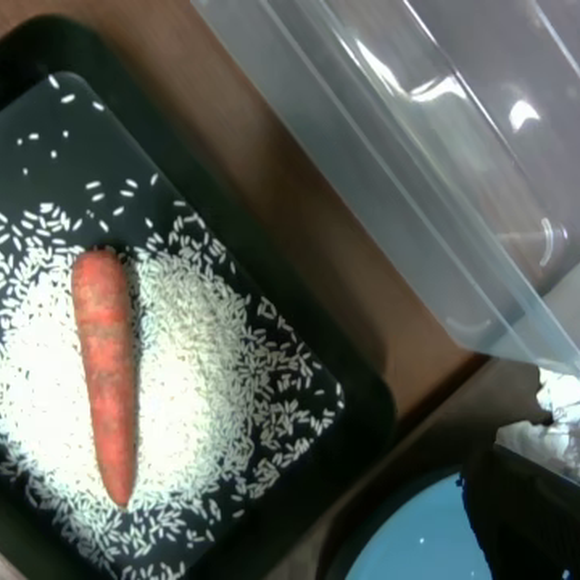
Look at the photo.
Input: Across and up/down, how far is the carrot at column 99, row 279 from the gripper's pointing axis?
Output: Shift 5.8 centimeters to the left and 3.4 centimeters down.
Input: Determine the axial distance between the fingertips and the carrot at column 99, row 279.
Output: 15.9 centimeters along the approach axis.
